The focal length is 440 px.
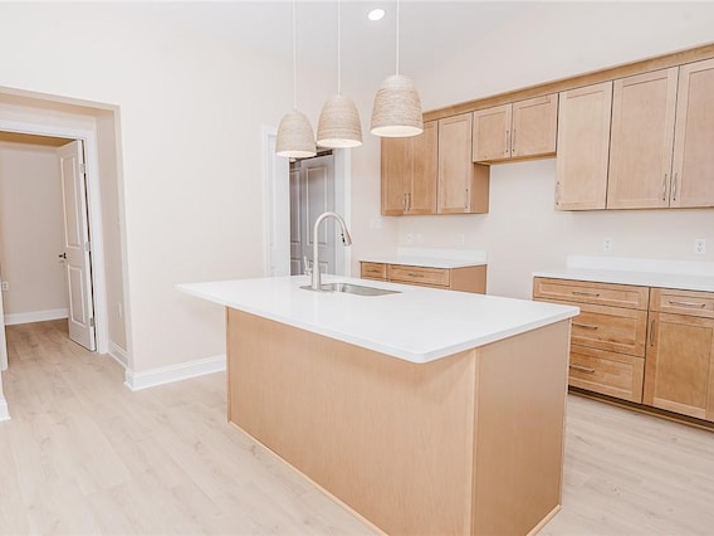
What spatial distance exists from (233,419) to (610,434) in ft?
7.53

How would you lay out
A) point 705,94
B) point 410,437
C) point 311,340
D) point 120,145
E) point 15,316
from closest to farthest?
point 410,437, point 311,340, point 705,94, point 120,145, point 15,316

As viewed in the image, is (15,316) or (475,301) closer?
(475,301)

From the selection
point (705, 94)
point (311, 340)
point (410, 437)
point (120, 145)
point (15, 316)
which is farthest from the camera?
point (15, 316)

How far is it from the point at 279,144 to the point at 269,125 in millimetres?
1719

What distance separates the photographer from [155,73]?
3.33 m

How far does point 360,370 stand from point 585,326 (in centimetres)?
208

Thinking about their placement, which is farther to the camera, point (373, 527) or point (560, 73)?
point (560, 73)

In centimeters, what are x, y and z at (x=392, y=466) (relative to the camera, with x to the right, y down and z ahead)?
(14, 78, 174)

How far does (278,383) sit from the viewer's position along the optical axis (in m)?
2.33

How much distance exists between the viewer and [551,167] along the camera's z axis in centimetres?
379

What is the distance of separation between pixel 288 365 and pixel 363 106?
3372mm

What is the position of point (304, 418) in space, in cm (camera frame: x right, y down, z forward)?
(-26, 73, 217)

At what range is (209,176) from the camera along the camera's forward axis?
12.0 ft

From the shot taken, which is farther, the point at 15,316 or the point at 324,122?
the point at 15,316

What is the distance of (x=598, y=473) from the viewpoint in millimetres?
2245

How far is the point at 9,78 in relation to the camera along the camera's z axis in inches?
108

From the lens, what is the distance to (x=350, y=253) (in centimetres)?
478

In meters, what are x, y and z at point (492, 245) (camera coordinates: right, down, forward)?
(1.29, -0.21, 4.28)

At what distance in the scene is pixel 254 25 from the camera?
3.57 m

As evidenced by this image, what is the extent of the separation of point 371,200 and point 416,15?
1810 millimetres

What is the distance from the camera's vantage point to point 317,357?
206cm

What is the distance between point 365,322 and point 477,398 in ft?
1.50
